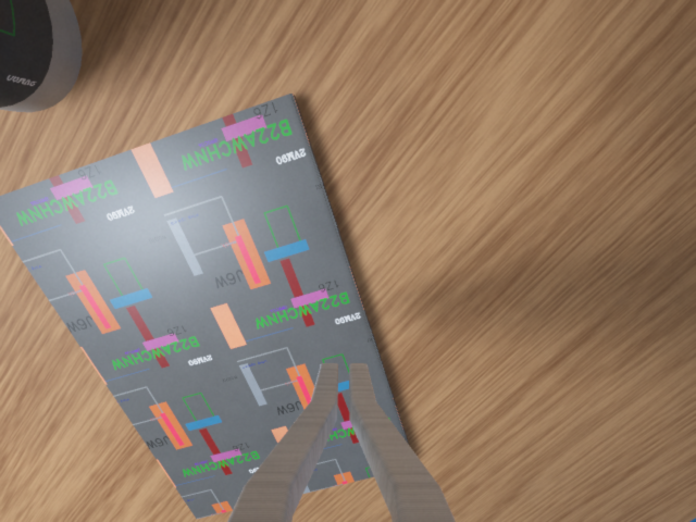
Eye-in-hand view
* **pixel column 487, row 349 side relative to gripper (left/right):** Right.
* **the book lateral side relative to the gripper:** Left.
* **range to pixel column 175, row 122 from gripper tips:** 5.6 inches.
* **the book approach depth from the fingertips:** 1.7 inches.
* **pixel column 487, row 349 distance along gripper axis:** 2.1 inches.
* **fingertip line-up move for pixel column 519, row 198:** Right by 3.6 inches, then up by 2.7 inches.
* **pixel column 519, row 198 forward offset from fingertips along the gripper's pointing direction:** 2.1 inches.
